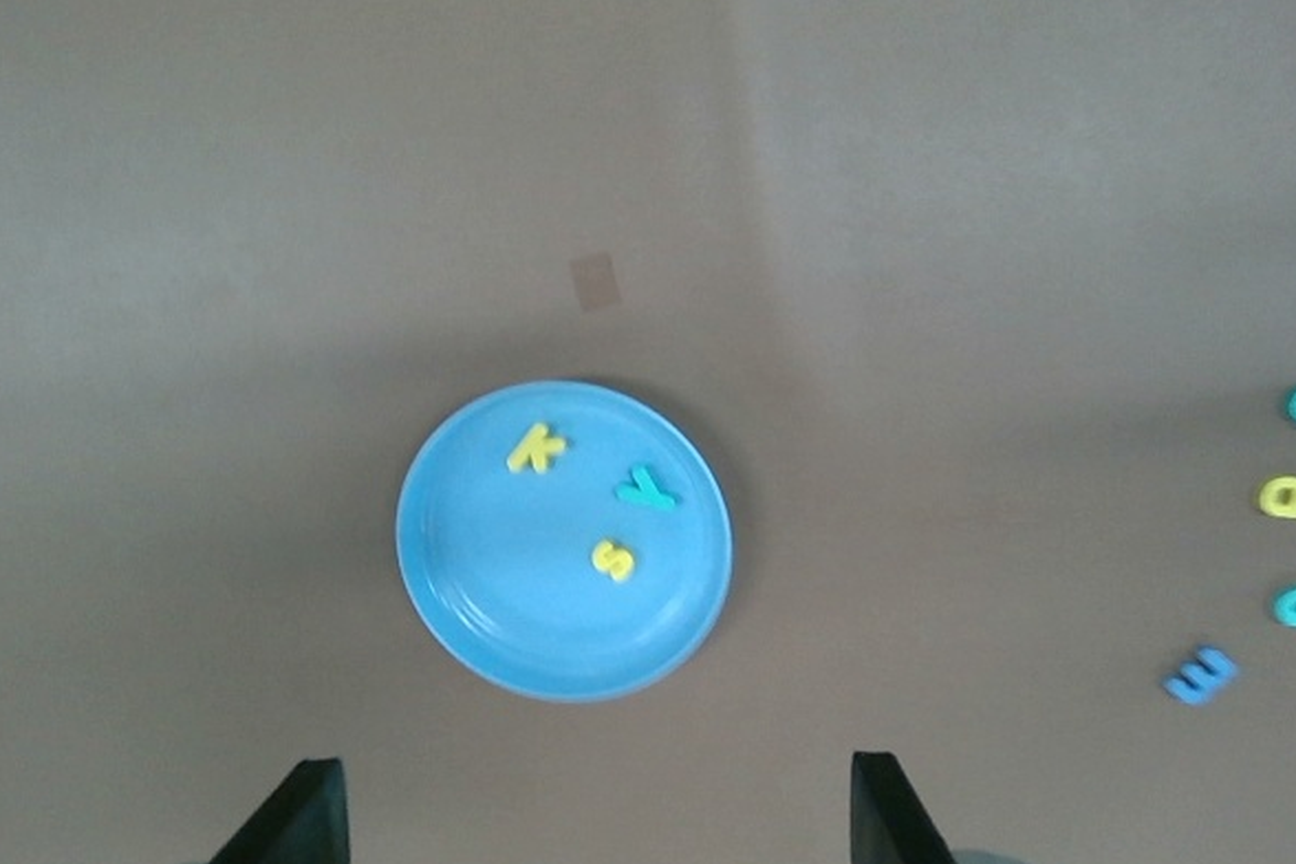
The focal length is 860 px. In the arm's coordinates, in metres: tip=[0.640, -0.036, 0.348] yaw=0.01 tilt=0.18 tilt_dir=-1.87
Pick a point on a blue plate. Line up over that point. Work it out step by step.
Blue plate: pixel (565, 538)
Where the gripper would land: (671, 402)
Error right in the picture ≈ -0.065 m
Error up in the picture ≈ -0.082 m
Picture right, in the arm's axes = (cos(yaw), sin(yaw)) = (cos(0.01), sin(0.01)) = (1.000, 0.010)
Picture up, in the arm's axes = (-sin(yaw), cos(yaw)) = (-0.010, 1.000)
Move = error right × picture right + error up × picture up = -0.065 × (1.000, 0.010) + (-0.082) × (-0.010, 1.000) = (-0.064, -0.083) m
Goal = tip + move = (0.640, -0.036) + (-0.064, -0.083) = (0.576, -0.119) m
Distance to move = √((-0.064)² + (-0.083)²) = 0.105 m
Already lined up (within 0.02 m)? 0.105 ≥ 0.02, so no
